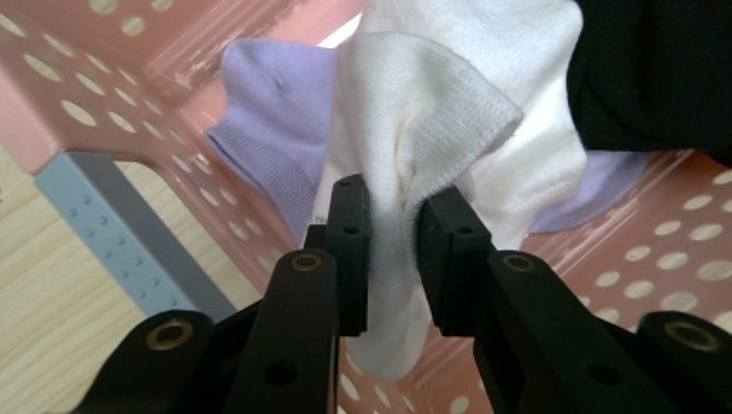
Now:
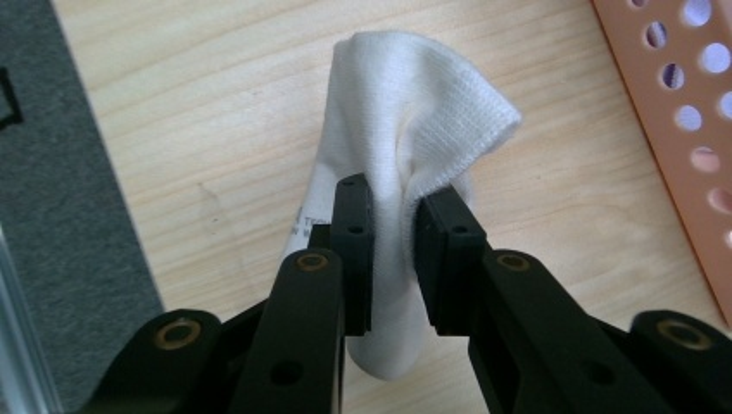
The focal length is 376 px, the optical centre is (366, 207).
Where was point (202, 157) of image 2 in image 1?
out of view
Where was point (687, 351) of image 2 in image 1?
on the gripper
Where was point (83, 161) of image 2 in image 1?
hidden
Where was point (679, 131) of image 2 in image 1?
hidden
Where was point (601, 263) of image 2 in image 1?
hidden
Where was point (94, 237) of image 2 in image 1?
hidden
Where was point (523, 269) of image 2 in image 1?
on the gripper
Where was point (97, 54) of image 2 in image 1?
out of view
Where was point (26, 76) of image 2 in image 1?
out of view
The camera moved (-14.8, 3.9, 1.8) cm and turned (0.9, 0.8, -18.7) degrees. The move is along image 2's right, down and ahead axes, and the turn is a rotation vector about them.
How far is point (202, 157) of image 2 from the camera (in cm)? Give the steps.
Match in image 1: out of view, so can't triangulate
Depth by eye ≈ 14.7 cm
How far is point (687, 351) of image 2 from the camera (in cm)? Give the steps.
Match in image 1: it moves with the camera, so can't triangulate
Depth by eye ≈ 5.6 cm
